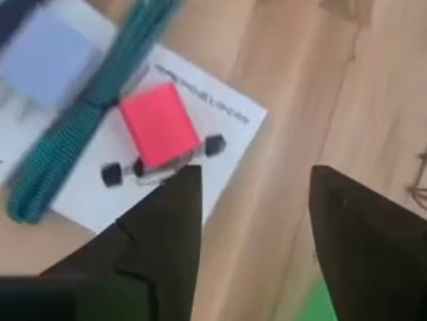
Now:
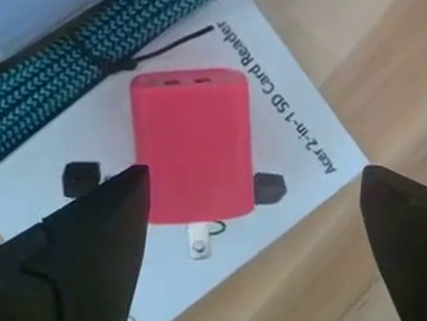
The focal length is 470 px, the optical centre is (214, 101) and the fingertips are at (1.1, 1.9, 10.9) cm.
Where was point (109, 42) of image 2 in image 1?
[103, 94]
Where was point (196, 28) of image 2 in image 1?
[142, 71]
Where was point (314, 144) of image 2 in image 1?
[231, 111]
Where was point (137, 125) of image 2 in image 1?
[132, 132]
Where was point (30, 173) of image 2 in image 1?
[83, 179]
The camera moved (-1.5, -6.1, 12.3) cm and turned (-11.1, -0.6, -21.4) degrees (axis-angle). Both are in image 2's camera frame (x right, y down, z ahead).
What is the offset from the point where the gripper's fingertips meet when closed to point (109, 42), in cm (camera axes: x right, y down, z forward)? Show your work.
In image 1: (103, 94)
Lens distortion: small
Without the rotation = (103, 94) rotated by (11.1, 0.6, 21.4) degrees = (132, -37)
Disparity in y = -37 − 42 = -79 px
Pixels from centre = -37 − 101 = -138 px
Depth = (focal length × move down − pixels from centre × move ahead) ÷ disparity = (470 × (-6.1) − (-138) × 12.3) ÷ (-79) = (-2867 − (-1697.4)) ÷ (-79) = -1169.6 ÷ (-79) = 14.8 cm
Right of the camera = (x − centre x) × depth ÷ focal length = (109 − 214) × 14.8 ÷ 470 = -3.3 cm
Down from the camera = (y − centre y) × depth ÷ focal length = (42 − 101) × 14.8 ÷ 470 = -1.9 cm
Offset = (right, down, depth) − fingertips = (-3.3, -1.9, 14.8) − (1.1, 1.9, 10.9) = (-4.4, -3.8, 3.9) cm
Between the fingers? no
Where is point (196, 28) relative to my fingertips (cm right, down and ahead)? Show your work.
In image 1: (142, 71)
Lens distortion: small
Without the rotation = (142, 71) rotated by (11.1, 0.6, 21.4) degrees = (178, -45)
Disparity in y = -45 − 28 = -73 px
Pixels from centre = -45 − 101 = -146 px
Depth = (focal length × move down − pixels from centre × move ahead) ÷ disparity = (470 × (-6.1) − (-146) × 12.3) ÷ (-73) = (-2867 − (-1795.8)) ÷ (-73) = -1071.2 ÷ (-73) = 14.7 cm
Right of the camera = (x − centre x) × depth ÷ focal length = (196 − 214) × 14.7 ÷ 470 = -0.6 cm
Down from the camera = (y − centre y) × depth ÷ focal length = (28 − 101) × 14.7 ÷ 470 = -2.3 cm
Offset = (right, down, depth) − fingertips = (-0.6, -2.3, 14.7) − (1.1, 1.9, 10.9) = (-1.7, -4.2, 3.8) cm
Between the fingers? no
